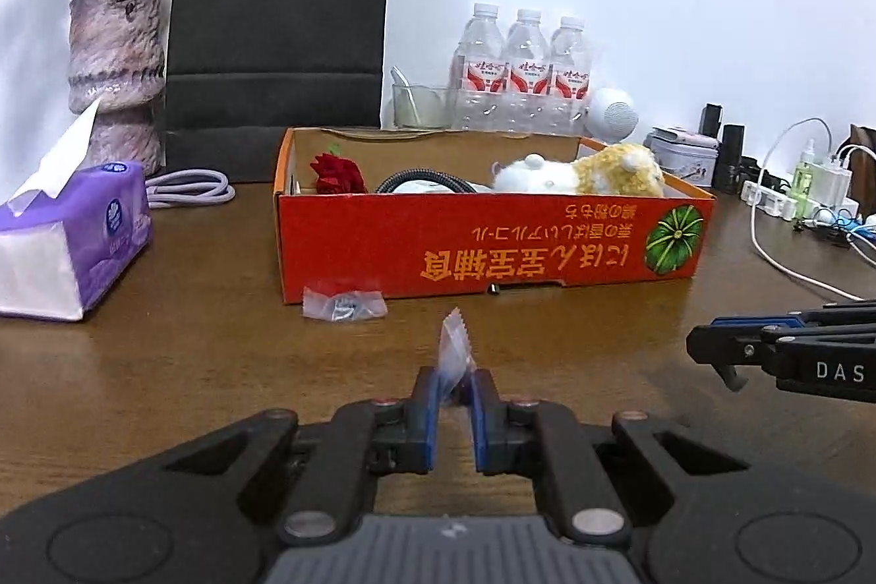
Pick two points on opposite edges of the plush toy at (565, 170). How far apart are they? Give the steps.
True size ≈ 12.7 cm
Edge pixels: (500, 170), (661, 170)
Size in the image = 661 − 500 = 161 px
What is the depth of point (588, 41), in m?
0.674
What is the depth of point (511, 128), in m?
0.655
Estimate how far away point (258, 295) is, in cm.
30.0
